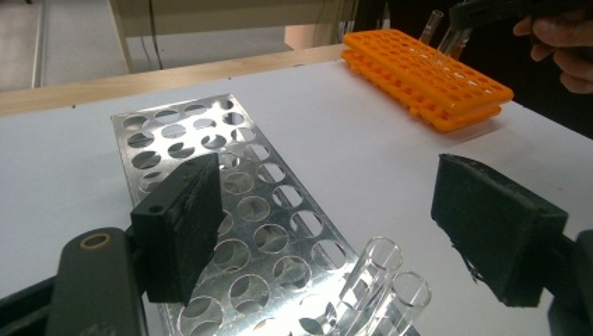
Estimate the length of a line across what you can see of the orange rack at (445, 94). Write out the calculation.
True span ≈ 24.4 cm
Edge pixels: (344, 40), (489, 117)
Apparent span = √((489 − 344)² + (117 − 40)²) = 164 px
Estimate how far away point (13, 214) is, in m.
0.246
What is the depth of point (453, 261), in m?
0.257
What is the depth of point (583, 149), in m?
0.407
